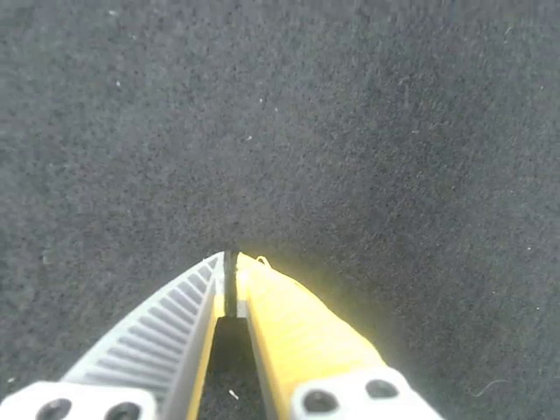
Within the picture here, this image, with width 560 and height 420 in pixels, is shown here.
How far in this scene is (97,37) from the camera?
0.119 m

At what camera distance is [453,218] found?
0.166 meters

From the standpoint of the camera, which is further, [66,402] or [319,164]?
[319,164]

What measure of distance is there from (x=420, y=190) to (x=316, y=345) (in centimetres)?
9.7

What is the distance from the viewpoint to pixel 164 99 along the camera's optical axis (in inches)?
5.02

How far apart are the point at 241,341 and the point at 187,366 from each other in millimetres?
46

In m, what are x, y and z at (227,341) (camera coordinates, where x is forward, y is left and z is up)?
(0.129, 0.014, -0.044)

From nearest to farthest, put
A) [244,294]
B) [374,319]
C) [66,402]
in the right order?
[66,402] < [244,294] < [374,319]

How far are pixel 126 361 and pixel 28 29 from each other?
0.311 feet

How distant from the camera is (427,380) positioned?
6.62 inches

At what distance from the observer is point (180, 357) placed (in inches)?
3.35

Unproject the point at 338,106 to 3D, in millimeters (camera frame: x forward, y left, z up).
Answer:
(149, -26, 37)

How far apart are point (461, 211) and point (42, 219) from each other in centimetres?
15.4

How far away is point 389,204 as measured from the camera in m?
0.158

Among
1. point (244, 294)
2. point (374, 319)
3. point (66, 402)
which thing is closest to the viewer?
point (66, 402)

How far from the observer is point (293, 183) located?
0.148 m

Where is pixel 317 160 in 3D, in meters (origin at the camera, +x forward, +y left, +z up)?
(0.150, -0.018, 0.017)

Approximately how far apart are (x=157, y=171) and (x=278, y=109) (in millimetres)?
48

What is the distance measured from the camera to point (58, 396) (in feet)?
0.231

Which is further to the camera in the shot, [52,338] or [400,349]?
[400,349]

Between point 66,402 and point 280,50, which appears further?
point 280,50

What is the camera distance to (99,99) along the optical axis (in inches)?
4.72

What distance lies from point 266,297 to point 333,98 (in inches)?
3.22
